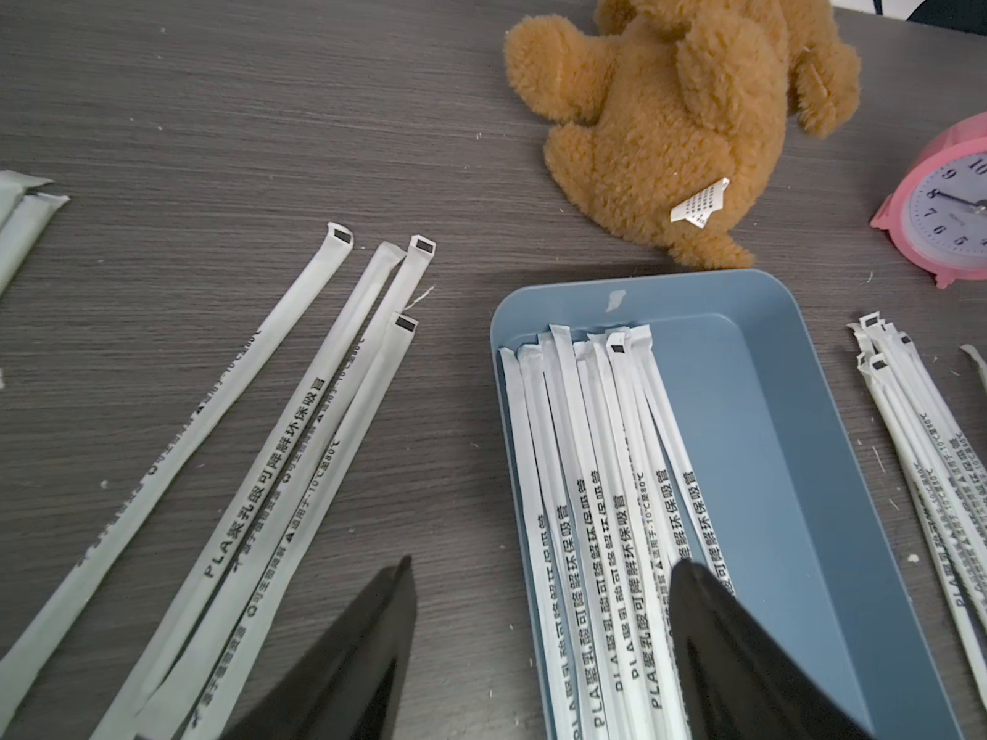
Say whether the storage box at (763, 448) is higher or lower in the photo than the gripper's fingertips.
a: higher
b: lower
a
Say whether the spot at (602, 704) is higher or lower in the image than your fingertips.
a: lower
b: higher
a
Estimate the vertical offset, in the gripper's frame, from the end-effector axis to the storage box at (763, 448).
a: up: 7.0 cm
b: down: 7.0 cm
b
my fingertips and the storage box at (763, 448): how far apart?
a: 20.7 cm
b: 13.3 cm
a
